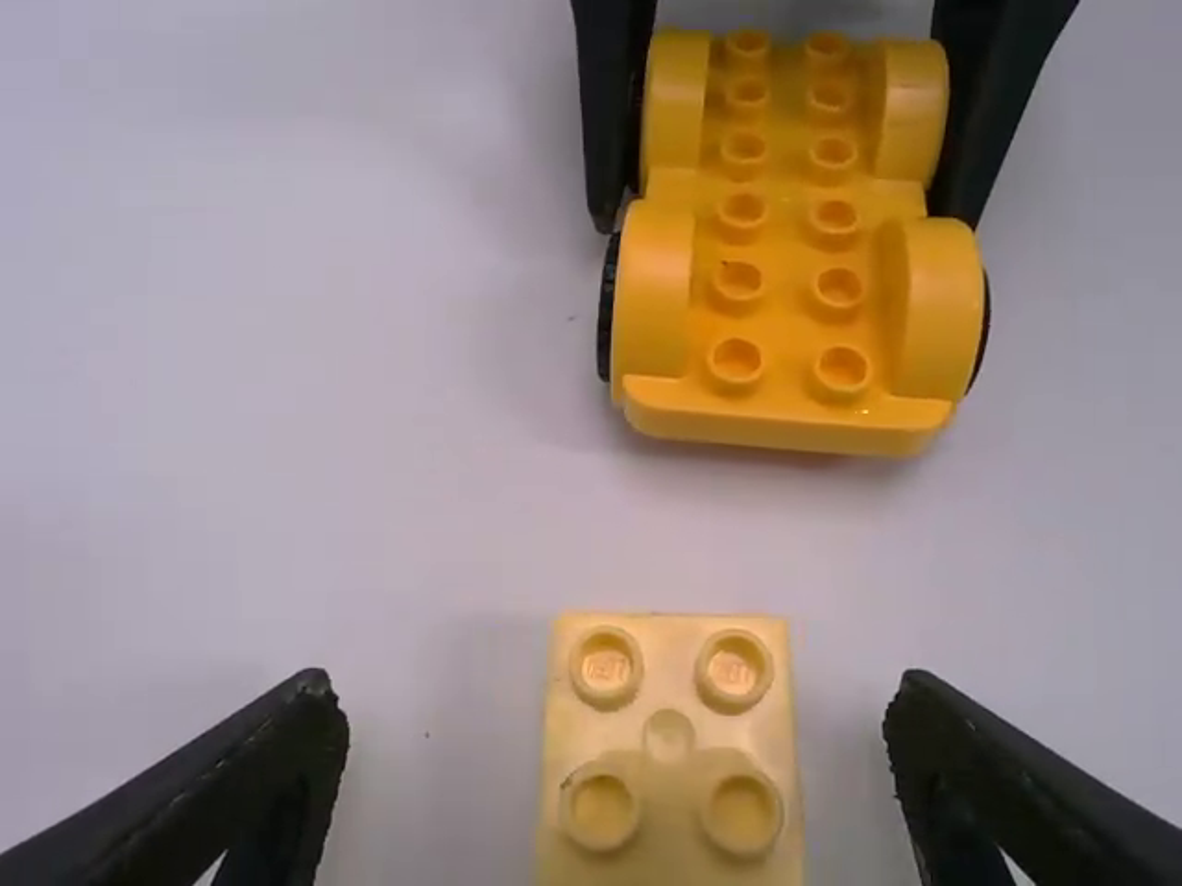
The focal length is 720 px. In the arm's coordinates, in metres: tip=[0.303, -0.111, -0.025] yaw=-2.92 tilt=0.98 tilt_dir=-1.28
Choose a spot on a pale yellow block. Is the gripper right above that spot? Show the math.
Pale yellow block: at (669, 757)
Spot straight below the gripper: (610, 711)
Error right in the picture ~ 0.007 m
Error up in the picture ~ -0.007 m
Picture right, in the arm's axes = (cos(yaw), sin(yaw)) = (cos(-2.92), sin(-2.92)) = (-0.976, -0.220)
Picture up, in the arm's axes = (-sin(yaw), cos(yaw)) = (0.220, -0.976)
Move = error right * picture right + error up * picture up = 0.007 * (-0.976, -0.220) + (-0.007) * (0.220, -0.976) = (-0.008, 0.005) m
Target = tip + move = (0.303, -0.111) + (-0.008, 0.005) = (0.295, -0.106) m
Length of the move = sqrt((-0.008)**2 + 0.005**2) = 0.009 m
Lined up (within 0.02 m)? 0.009 < 0.02, so yes
